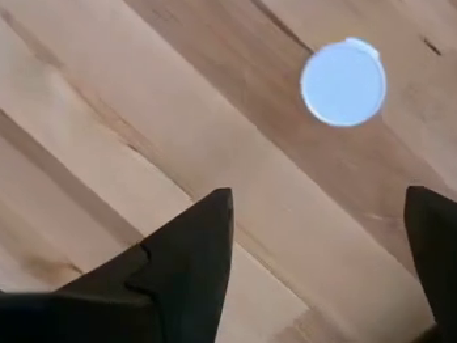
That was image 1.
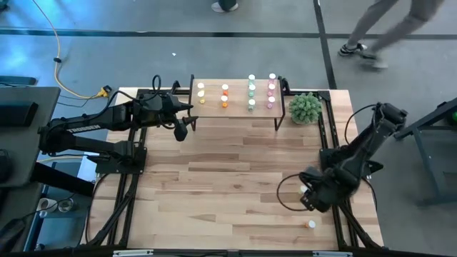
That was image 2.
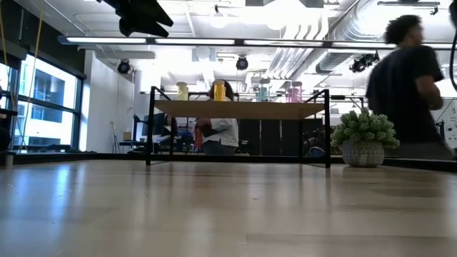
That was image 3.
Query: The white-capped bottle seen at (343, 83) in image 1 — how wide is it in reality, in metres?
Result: 0.026m.
